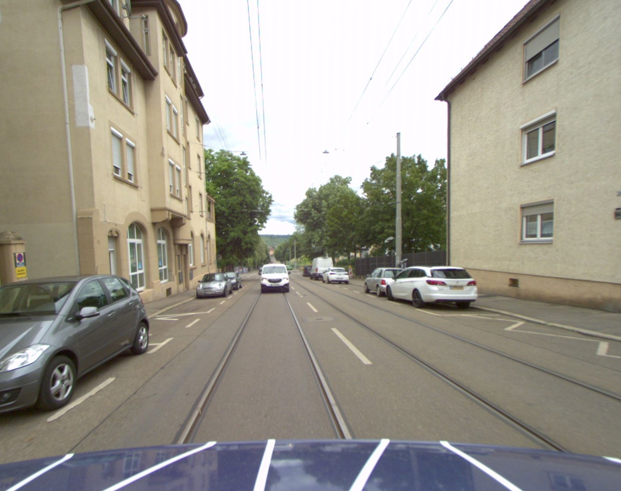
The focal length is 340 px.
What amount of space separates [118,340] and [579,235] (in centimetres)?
1237

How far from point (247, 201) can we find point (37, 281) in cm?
3084

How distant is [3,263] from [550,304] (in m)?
15.5

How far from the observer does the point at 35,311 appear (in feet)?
15.8

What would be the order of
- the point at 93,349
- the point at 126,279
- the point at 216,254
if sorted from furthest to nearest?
1. the point at 216,254
2. the point at 126,279
3. the point at 93,349

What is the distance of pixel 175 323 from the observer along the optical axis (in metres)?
10.4

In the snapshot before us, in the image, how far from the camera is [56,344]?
3683 millimetres

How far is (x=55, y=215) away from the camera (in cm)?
1063

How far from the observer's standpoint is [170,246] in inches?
765

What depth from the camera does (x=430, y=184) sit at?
3626 centimetres

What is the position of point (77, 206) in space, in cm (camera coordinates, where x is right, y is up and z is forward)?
(-796, 134, 1071)

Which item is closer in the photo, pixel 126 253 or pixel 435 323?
pixel 435 323

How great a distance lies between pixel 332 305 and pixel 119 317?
956cm

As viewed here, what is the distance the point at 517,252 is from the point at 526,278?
104cm

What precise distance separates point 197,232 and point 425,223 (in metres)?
23.9

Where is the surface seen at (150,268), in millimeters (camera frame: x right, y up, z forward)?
(-7977, -1153, 15760)

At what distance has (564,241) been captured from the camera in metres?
11.3

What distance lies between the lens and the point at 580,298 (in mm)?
10728

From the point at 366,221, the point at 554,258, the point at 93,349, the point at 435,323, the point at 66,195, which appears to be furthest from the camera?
the point at 366,221

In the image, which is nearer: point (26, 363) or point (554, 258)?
point (26, 363)

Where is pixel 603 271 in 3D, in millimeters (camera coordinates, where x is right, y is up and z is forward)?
(7769, -762, 10046)

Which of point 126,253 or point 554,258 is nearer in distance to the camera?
point 554,258

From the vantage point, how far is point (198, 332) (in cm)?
872
